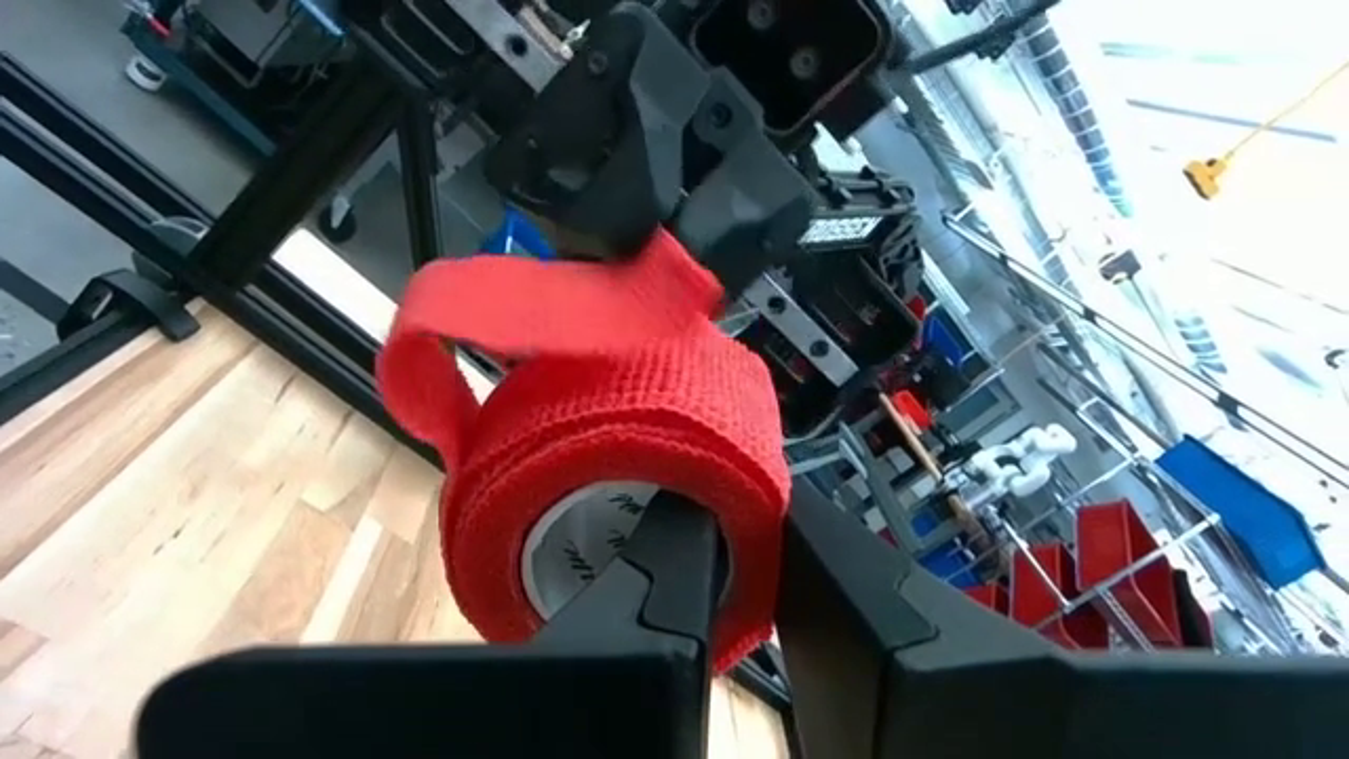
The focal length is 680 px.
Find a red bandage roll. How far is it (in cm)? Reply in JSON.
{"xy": [629, 412], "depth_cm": 8.9}
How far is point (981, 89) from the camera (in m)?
4.29
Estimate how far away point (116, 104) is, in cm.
182.0
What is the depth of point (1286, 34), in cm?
277.5
